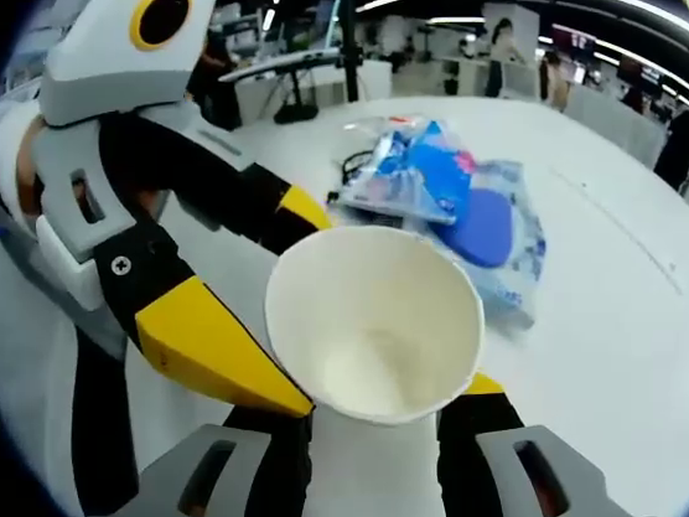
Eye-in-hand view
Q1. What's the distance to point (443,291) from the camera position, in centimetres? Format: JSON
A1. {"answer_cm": 8.9}

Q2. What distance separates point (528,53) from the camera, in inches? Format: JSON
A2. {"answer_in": 67.6}

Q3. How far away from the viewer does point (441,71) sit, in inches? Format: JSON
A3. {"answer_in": 134.0}

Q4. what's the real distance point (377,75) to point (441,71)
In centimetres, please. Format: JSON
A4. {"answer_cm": 286.9}

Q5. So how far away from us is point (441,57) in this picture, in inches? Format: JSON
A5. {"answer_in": 127.4}

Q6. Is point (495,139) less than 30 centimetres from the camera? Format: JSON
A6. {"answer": false}

